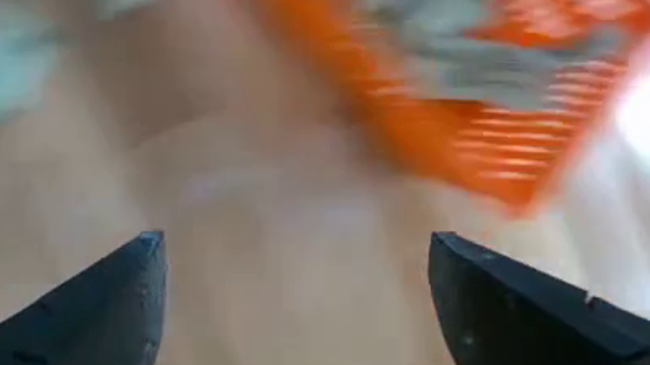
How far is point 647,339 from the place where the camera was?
0.230ft

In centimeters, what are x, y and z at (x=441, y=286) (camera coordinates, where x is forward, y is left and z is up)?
(10.5, -2.1, -1.9)

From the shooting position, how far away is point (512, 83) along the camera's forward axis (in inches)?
9.01

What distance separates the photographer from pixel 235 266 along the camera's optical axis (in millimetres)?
206

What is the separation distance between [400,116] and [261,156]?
0.055m

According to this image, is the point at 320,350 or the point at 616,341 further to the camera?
the point at 320,350

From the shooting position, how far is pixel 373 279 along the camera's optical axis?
22.9cm

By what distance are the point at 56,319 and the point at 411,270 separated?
0.607 feet

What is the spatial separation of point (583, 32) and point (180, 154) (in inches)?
6.78

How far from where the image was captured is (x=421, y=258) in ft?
0.782

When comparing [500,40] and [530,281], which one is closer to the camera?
[530,281]

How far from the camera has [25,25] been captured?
0.174 meters

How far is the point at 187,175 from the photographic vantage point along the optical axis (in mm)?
199

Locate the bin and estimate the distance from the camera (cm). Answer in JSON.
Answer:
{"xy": [510, 144], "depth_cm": 22.5}

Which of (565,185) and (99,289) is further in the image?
(565,185)

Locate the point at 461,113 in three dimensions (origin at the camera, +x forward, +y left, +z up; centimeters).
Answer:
(24.5, -5.9, 3.1)

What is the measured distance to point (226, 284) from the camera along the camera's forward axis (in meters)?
0.204

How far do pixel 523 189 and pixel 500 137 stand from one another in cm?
3.6
